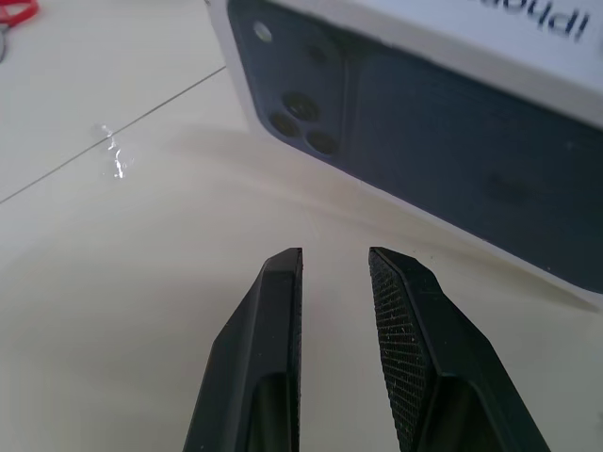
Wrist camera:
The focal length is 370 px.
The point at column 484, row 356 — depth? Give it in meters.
0.060 meters.

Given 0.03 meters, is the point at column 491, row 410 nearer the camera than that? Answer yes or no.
No

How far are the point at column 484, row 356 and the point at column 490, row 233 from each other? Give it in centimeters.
Around 6.8 centimeters.

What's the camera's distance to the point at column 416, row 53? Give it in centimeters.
8.3 centimeters, roughly.

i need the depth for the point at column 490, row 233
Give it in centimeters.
That's 11.8 centimeters.

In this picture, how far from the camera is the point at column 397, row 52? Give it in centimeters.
I'd say 8.5 centimeters.

